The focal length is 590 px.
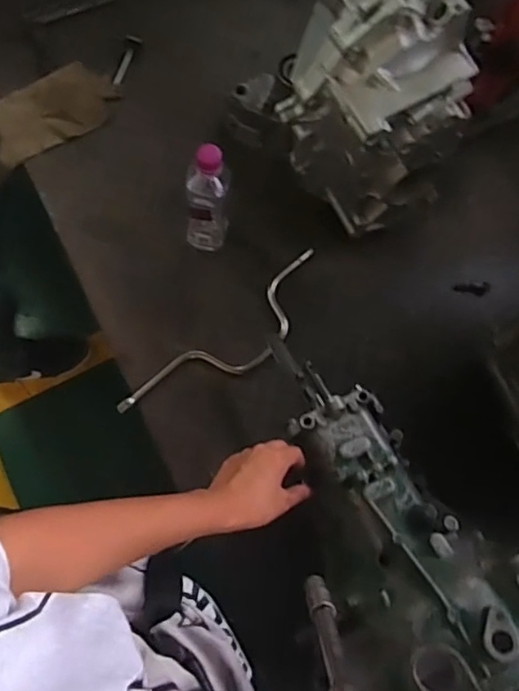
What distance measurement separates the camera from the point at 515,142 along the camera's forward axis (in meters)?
1.255

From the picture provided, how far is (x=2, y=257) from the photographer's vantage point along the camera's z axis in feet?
5.080

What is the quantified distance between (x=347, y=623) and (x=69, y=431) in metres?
1.039

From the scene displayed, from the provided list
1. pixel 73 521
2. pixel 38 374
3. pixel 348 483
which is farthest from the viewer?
pixel 38 374

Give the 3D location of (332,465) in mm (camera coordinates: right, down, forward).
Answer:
(77, 128, 633)

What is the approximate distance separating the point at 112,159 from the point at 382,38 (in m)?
0.463

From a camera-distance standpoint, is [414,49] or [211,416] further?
[211,416]

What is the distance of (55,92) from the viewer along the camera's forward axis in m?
0.952

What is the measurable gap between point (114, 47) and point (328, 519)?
862 mm

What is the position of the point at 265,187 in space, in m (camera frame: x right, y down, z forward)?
(0.008, -0.253, 0.942)

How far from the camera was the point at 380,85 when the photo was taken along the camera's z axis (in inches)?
25.73

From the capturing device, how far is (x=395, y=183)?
0.778 metres

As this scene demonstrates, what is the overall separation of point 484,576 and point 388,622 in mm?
95

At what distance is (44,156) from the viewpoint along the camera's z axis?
935mm

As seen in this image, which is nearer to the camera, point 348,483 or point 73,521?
point 73,521

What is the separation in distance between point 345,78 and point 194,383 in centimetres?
42.9

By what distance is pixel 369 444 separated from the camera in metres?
0.632

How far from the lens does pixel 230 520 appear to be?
21.36 inches

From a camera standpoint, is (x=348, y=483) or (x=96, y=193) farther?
(x=96, y=193)

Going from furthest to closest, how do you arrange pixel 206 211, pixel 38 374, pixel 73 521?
pixel 38 374 > pixel 206 211 > pixel 73 521

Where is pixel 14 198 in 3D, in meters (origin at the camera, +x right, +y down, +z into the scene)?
(-0.643, -0.386, 1.507)

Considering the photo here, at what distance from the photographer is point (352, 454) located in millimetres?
616

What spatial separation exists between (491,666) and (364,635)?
0.350 ft
